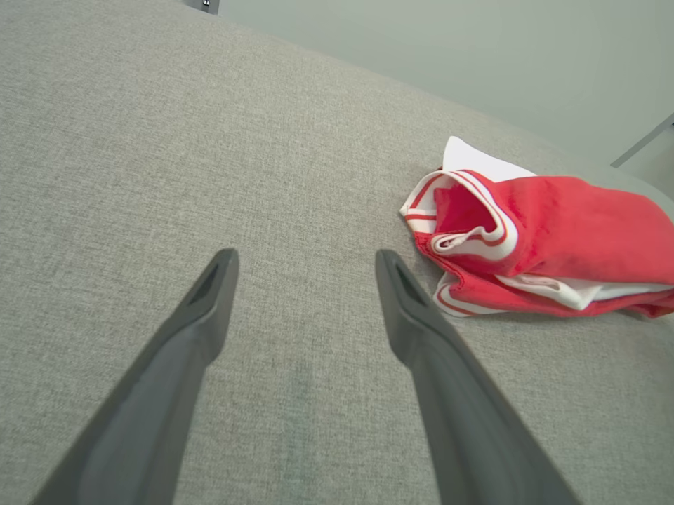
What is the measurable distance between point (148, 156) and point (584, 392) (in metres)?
0.279

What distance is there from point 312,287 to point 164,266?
7.1 centimetres

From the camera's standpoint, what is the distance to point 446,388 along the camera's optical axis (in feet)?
0.225

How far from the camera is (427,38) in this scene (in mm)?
614

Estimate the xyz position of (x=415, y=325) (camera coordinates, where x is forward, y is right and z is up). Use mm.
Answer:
(79, 17, -16)

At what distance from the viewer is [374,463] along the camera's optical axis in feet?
0.490

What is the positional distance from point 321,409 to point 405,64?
66.7cm

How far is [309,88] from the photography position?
27.8cm

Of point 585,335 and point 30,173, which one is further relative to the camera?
point 585,335

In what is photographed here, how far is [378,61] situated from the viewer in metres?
0.645

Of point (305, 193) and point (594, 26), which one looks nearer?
point (305, 193)

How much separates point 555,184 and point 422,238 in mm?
82

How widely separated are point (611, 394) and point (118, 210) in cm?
29.5

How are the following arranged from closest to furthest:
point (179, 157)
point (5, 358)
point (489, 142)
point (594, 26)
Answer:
point (5, 358)
point (179, 157)
point (489, 142)
point (594, 26)

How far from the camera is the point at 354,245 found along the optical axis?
0.195 meters

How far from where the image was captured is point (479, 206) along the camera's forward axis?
0.194 meters

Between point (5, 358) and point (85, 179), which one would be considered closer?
point (5, 358)

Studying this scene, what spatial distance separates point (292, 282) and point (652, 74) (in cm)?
83.4

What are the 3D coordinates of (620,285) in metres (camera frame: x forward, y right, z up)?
(0.213, 0.163, -0.019)

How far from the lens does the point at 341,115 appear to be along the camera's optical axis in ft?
0.875

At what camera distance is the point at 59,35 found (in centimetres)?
20.3

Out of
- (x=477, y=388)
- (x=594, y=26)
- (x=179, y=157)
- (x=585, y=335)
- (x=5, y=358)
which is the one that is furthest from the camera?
(x=594, y=26)

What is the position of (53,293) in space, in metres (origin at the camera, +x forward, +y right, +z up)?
(0.125, -0.115, -0.017)
